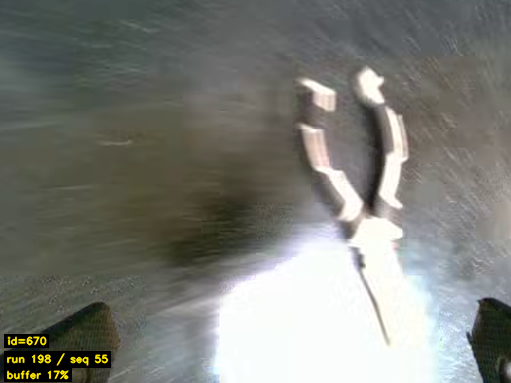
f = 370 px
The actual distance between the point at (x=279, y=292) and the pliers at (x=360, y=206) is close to 7.1 centimeters.
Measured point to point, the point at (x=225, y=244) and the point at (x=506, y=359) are 15.9 centimeters apart.
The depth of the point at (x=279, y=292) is 21.8 centimeters.
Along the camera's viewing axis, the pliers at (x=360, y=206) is 22.4 centimeters out.
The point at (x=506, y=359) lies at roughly 7.5 centimeters from the camera.
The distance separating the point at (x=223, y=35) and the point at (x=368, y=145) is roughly 11.0 centimeters.
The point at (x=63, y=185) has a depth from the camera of 21.2 centimeters.
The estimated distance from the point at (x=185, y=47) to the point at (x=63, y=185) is 10.4 centimeters.
